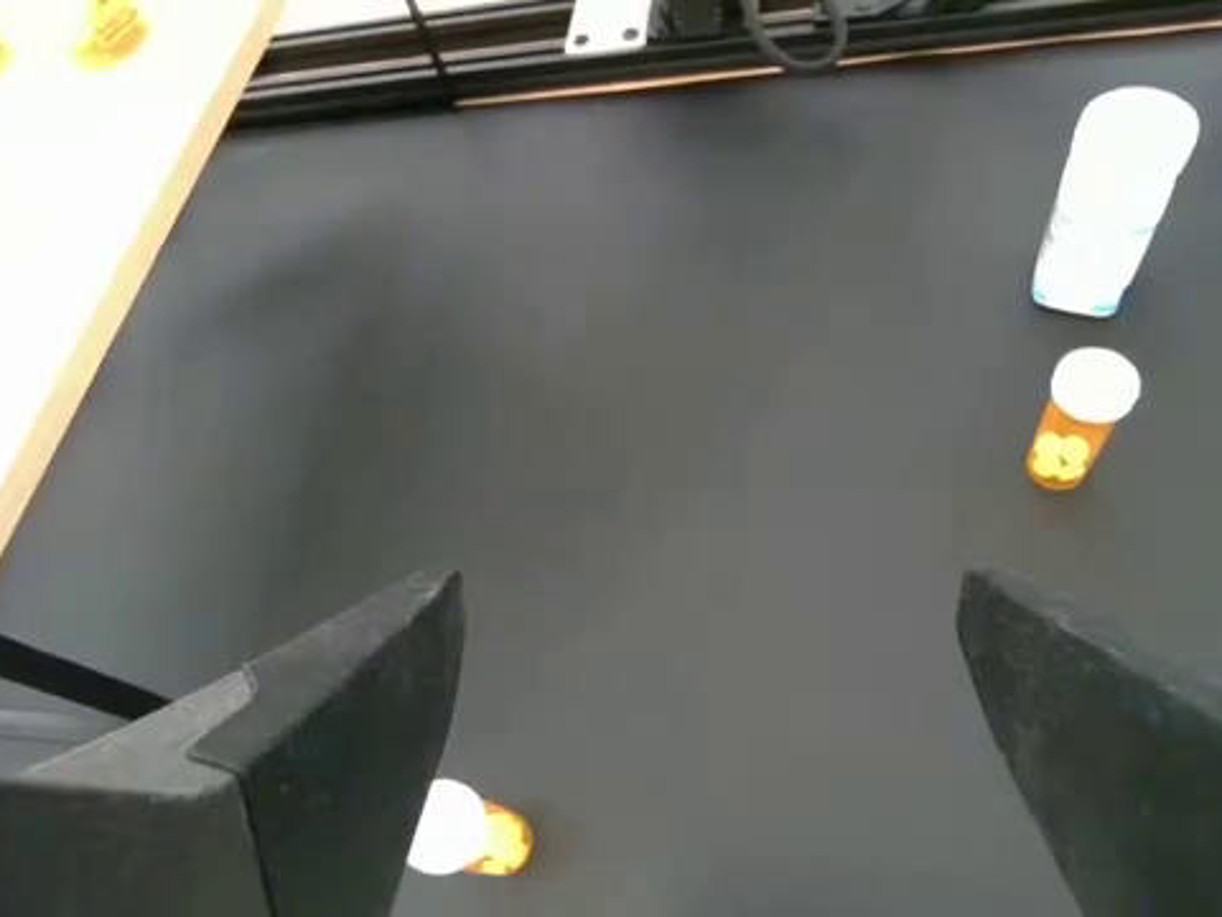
width of the white bottle at column 1139, row 123 in scene (cm) = 3.9
the round white cap at column 454, row 829 camera range (cm) = 25.2
3D distance between the white bottle at column 1139, row 123 and the round white cap at column 454, row 829 (cm) = 34.4
